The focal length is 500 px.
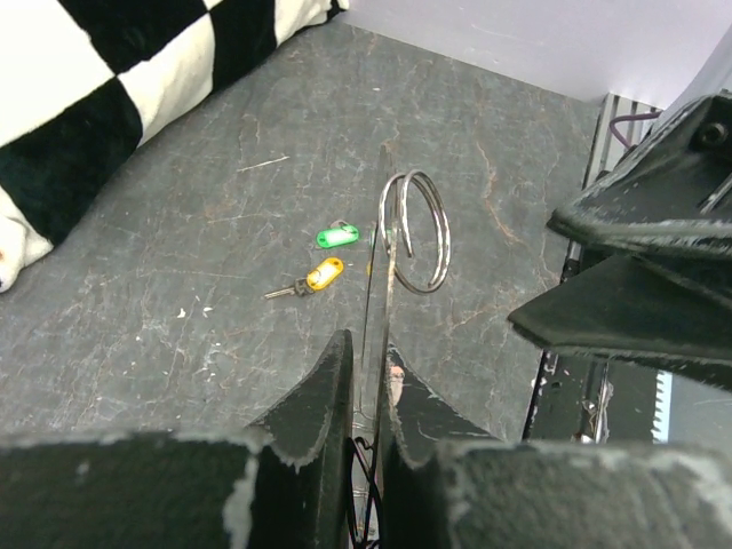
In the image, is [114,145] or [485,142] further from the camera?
[485,142]

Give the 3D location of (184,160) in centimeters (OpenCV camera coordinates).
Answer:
(-22.7, -14.2, 61.8)

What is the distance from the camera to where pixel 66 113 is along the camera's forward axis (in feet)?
1.537

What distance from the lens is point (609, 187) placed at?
125 mm

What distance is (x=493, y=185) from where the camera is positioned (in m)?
0.648

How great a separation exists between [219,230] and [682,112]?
491mm

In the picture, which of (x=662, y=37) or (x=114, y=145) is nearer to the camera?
(x=114, y=145)

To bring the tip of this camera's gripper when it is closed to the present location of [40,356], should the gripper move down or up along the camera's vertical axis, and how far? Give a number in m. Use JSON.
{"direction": "down", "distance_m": 0.057}

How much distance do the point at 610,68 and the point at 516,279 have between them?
450mm

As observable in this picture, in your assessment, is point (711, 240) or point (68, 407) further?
point (68, 407)

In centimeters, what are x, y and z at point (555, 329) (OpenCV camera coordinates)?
(5.1, 1.5, 13.3)

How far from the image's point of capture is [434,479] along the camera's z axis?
0.032m

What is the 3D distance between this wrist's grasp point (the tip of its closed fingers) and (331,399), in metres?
0.060

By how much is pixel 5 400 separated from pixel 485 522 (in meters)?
0.522

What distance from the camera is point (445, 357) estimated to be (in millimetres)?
495

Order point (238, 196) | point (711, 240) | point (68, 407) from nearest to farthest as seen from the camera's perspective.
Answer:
point (711, 240), point (68, 407), point (238, 196)

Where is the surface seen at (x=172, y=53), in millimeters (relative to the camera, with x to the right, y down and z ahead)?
(-212, -242, 539)

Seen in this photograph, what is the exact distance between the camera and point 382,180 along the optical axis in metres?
0.633

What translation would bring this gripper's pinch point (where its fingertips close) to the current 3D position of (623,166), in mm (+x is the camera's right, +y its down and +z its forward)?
(70, -48, -18)

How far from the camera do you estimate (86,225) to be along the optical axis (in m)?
0.545

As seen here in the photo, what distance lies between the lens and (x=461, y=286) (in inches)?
21.58

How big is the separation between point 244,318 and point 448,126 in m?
0.411

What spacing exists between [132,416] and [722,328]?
17.26 inches

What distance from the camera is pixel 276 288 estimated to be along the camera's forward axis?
0.522 metres

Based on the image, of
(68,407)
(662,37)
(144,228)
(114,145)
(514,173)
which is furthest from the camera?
(662,37)

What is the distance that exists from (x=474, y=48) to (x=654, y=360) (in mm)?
817

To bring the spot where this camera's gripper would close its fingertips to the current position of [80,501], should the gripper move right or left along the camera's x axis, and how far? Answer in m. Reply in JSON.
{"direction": "left", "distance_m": 0.017}
